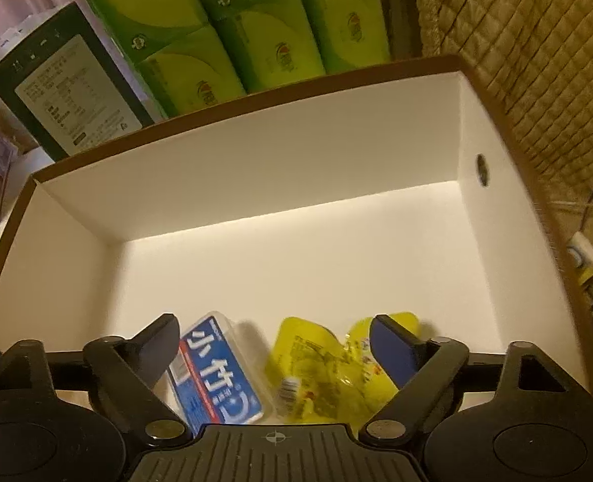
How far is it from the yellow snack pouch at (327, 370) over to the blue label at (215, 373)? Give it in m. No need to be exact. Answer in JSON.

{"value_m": 0.07}

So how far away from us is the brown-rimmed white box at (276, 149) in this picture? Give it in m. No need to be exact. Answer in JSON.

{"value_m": 0.25}

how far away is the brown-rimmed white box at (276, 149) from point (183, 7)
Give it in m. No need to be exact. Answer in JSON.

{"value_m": 0.15}

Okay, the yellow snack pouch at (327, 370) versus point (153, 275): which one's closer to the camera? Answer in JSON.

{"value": "yellow snack pouch at (327, 370)"}

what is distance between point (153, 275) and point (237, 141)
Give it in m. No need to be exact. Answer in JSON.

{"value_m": 0.15}

